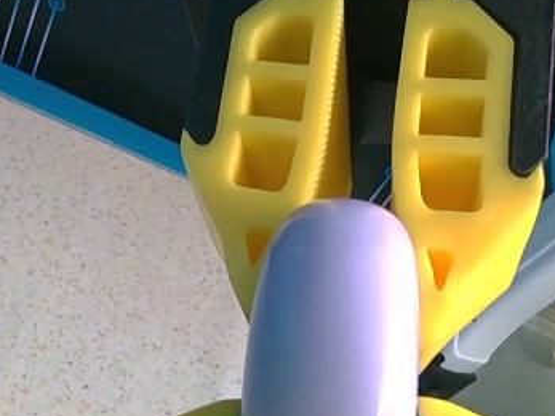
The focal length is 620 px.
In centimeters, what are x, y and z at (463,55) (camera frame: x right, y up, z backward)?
(3.3, 2.7, -10.9)

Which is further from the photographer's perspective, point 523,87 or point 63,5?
point 63,5

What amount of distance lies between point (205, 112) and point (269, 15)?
0.072 ft

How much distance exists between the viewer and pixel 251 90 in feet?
0.37

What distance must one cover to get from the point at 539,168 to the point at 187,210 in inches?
23.53

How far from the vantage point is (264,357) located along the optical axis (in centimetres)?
6.7

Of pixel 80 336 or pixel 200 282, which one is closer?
pixel 80 336

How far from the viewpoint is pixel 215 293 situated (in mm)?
610

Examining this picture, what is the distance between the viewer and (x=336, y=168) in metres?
0.12

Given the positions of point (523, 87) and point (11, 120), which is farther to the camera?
point (11, 120)

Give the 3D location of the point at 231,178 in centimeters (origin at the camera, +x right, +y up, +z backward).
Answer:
(-0.8, 0.5, -10.8)

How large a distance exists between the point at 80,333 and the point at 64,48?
34.7 centimetres

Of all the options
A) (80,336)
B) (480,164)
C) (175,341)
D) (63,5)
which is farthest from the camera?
(63,5)

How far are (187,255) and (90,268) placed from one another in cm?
10.2

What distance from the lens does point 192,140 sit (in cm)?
11.1

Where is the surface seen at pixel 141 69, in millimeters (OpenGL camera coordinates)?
(-152, 156, -712)

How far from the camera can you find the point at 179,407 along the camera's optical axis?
50.3cm

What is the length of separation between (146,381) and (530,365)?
1.662ft

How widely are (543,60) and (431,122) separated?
2.1 cm

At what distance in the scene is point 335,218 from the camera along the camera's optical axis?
7.4cm

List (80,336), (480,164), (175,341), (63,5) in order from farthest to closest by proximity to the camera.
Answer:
1. (63,5)
2. (175,341)
3. (80,336)
4. (480,164)

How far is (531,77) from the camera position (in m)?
0.10

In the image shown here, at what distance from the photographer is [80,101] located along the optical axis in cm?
73.3
